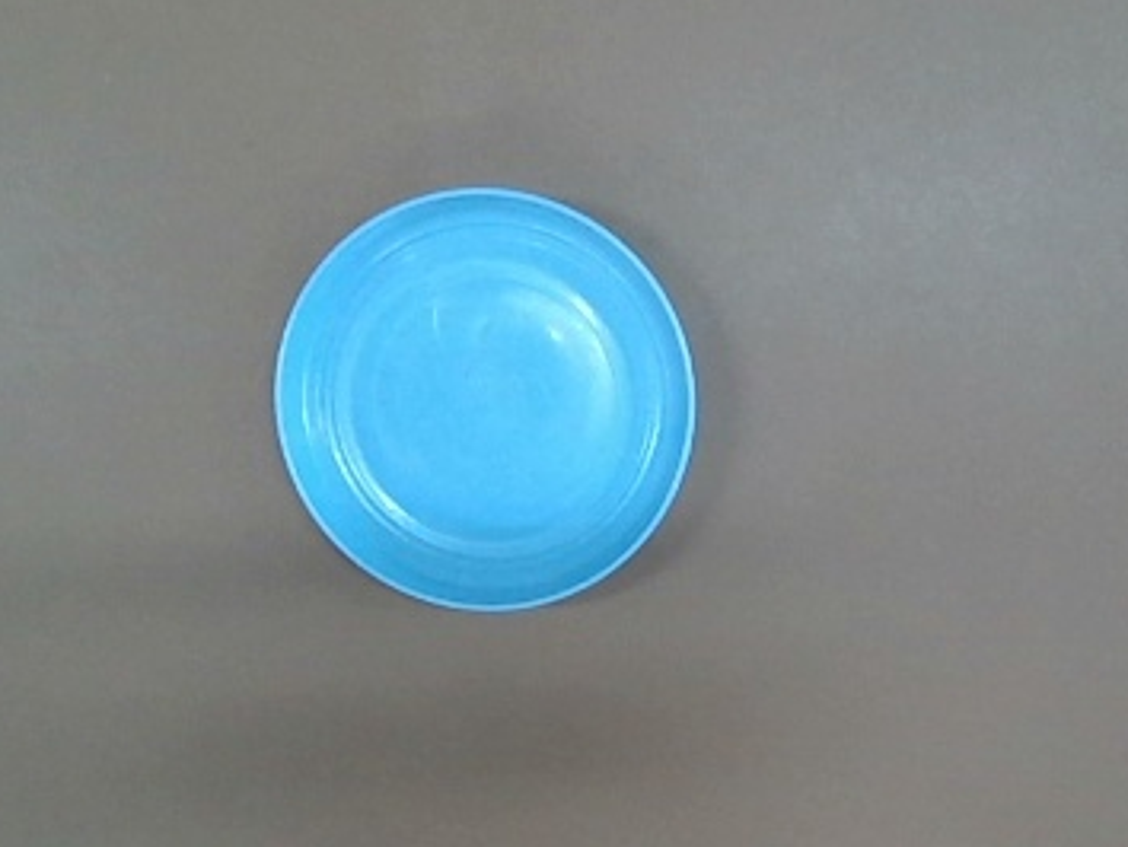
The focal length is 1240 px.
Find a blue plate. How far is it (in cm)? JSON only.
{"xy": [485, 402], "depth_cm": 59.9}
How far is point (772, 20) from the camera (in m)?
0.571
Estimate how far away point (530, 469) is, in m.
0.603
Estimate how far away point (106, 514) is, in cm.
61.7
